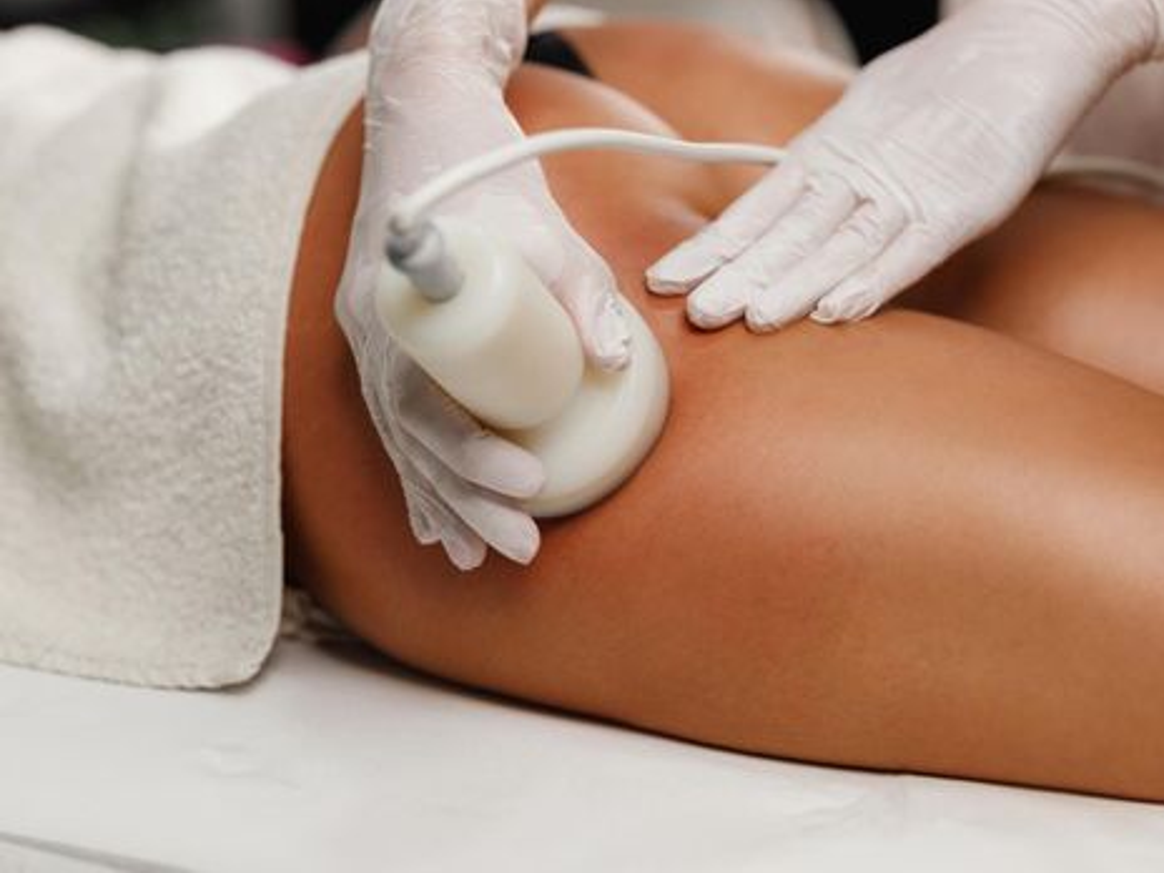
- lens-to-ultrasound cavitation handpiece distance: 1.09m.
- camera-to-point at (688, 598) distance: 1.20m.
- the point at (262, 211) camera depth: 1.34m.
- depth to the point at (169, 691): 1.31m.
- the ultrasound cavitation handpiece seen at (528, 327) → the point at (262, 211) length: 0.30m.
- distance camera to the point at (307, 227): 1.33m.
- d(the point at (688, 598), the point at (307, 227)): 0.31m.
